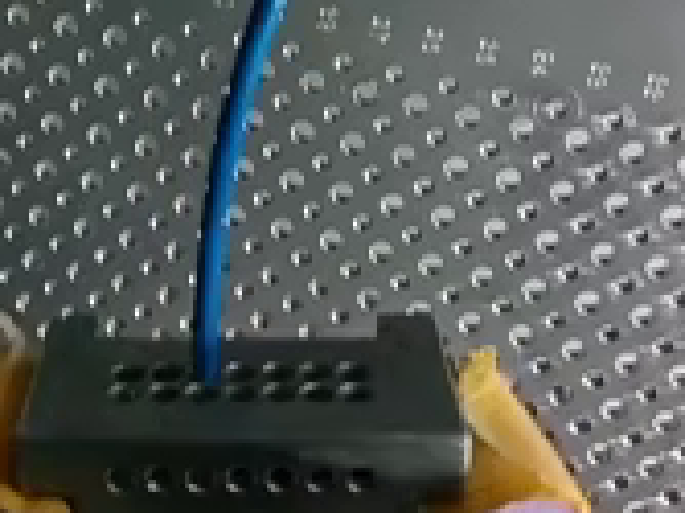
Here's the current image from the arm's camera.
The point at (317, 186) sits 48.1 centimeters from the camera.
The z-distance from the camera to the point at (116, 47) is 47.4 centimeters.
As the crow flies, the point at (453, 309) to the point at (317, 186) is 7.1 centimeters.
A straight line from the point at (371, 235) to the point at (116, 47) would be 12.4 centimeters long.
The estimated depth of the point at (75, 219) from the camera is 49.8 centimeters.
